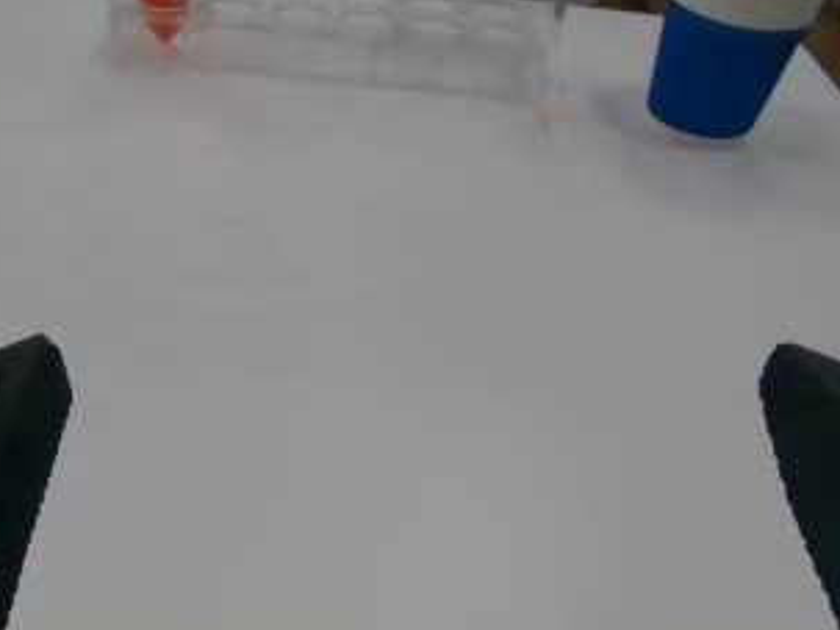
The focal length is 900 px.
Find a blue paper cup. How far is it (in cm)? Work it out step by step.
Pixel: (738, 15)
Edge pixels: (664, 24), (795, 49)
Span in the image = √((795 - 664)² + (49 - 24)²) = 133 px
Real span ≈ 6.5 cm
Distance from the camera = focal length × real span / span in the image = 900 × 6.5 / 133 = 44.0 cm
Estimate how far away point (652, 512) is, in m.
0.30
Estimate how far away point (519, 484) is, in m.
0.30
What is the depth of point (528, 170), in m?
0.45
